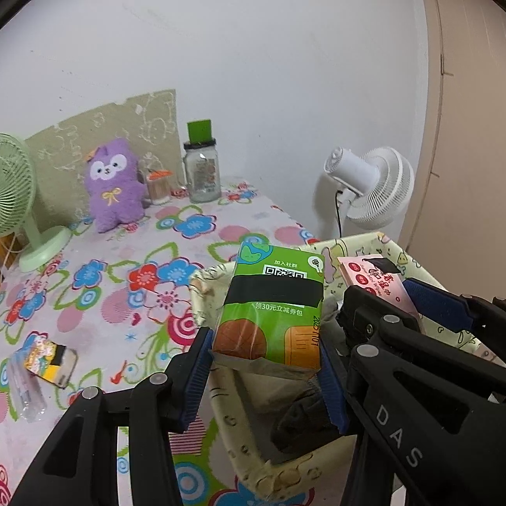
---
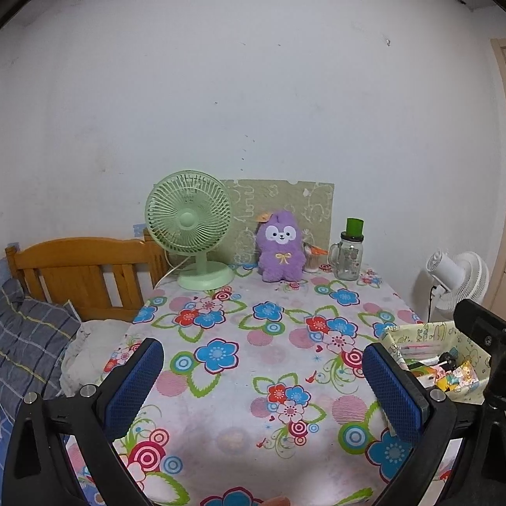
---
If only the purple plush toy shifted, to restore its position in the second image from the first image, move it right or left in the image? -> right
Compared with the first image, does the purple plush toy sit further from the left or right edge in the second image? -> left
